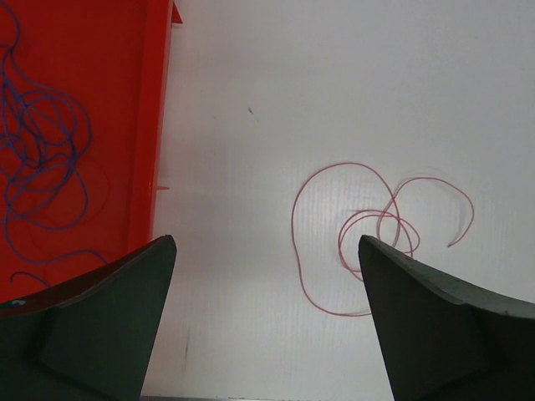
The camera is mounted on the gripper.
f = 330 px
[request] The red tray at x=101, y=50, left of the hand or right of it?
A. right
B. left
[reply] B.
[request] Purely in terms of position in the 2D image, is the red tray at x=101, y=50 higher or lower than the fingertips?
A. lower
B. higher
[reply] B.
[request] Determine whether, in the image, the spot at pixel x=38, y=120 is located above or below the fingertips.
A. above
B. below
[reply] A.
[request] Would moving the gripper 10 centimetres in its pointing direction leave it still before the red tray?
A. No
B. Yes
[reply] B.
